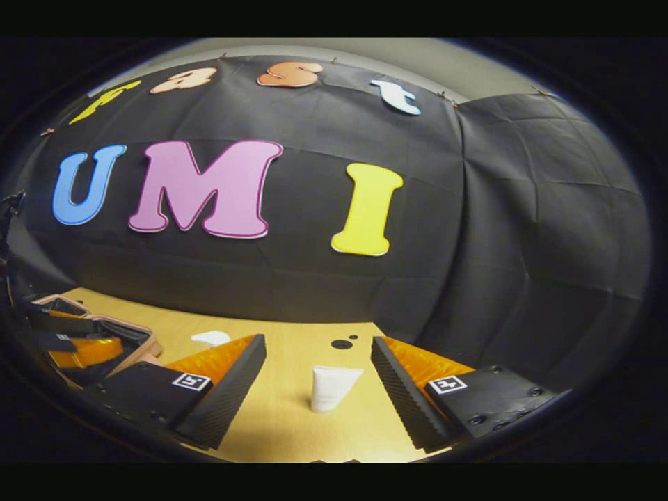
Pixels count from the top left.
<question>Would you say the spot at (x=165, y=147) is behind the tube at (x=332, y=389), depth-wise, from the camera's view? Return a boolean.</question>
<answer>True</answer>
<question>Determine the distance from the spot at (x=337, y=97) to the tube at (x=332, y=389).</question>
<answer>789 millimetres</answer>
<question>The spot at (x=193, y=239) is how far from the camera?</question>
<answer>452 millimetres</answer>
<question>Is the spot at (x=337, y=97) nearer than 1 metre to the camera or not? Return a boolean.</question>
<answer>True</answer>
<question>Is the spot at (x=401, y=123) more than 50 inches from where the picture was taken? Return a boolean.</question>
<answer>False</answer>
